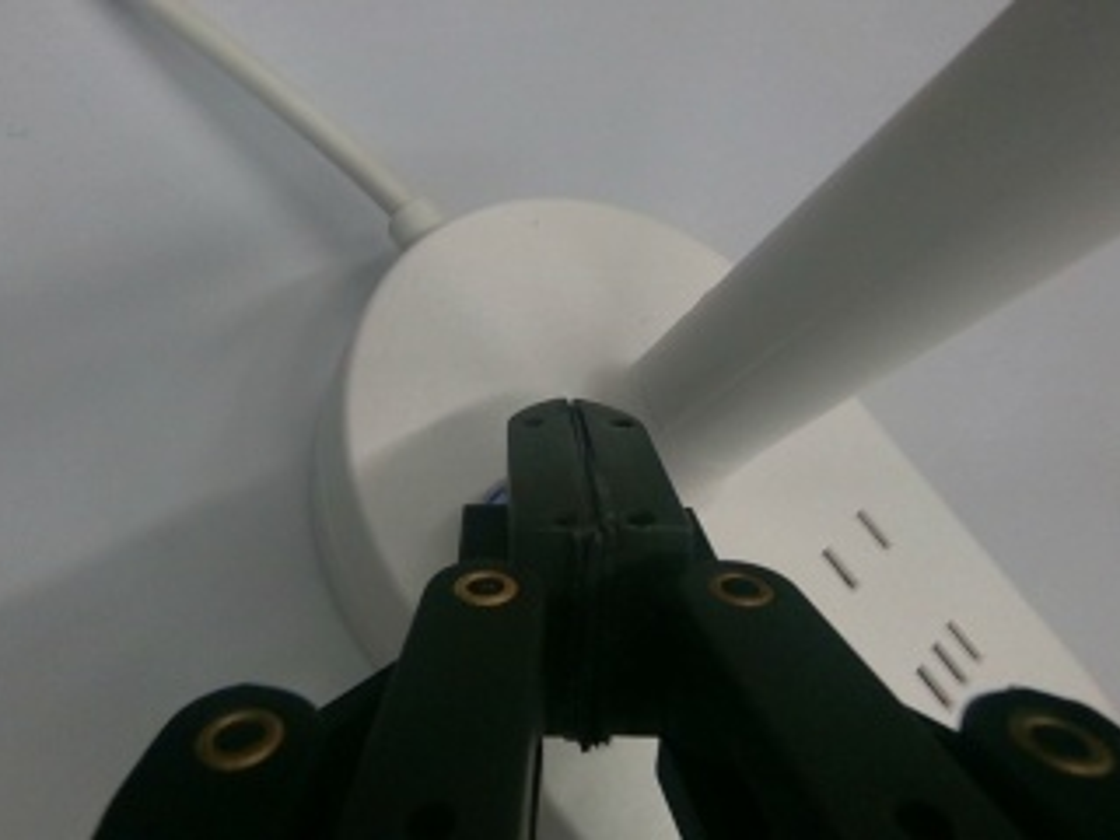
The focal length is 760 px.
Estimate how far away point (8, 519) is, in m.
0.11
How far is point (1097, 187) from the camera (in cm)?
6.1
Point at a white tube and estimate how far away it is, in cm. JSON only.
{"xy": [1072, 124], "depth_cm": 5.9}
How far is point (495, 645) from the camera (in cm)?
6.2
